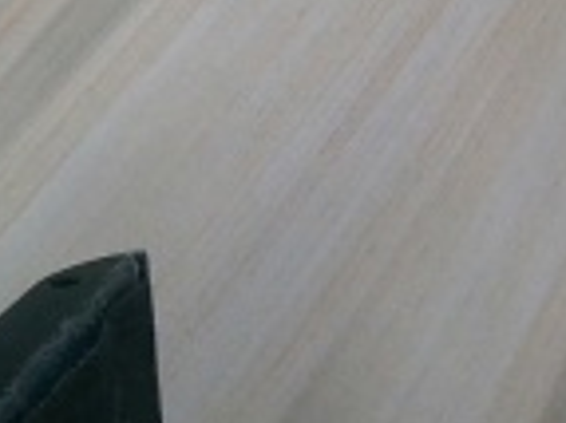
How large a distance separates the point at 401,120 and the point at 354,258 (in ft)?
0.10

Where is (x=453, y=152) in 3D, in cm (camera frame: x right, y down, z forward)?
(3.0, -1.1, 15.1)

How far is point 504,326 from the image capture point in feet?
0.44

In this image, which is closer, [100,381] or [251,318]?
[100,381]

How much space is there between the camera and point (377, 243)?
0.471 ft

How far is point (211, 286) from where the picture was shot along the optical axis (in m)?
0.14

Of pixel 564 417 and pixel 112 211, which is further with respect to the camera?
pixel 112 211

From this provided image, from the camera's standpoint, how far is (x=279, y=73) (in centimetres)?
16.1

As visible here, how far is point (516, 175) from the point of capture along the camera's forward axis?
0.486 ft

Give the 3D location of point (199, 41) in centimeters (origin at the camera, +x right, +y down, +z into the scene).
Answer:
(-1.5, -3.1, 16.5)

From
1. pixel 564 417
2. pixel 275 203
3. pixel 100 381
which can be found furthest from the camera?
pixel 275 203

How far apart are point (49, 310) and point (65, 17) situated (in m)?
0.10

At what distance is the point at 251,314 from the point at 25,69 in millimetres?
63

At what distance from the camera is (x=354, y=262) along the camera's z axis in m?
0.14

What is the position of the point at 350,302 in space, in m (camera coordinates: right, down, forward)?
(0.011, 0.015, 0.139)

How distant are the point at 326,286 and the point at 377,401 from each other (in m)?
0.02

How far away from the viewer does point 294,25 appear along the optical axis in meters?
0.17

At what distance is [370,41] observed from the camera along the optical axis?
0.16 m

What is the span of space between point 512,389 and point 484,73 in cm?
6.1

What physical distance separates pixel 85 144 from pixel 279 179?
34 mm

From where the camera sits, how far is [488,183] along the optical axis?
0.15 m

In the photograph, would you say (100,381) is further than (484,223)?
No

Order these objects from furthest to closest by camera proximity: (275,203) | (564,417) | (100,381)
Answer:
(275,203) > (564,417) > (100,381)
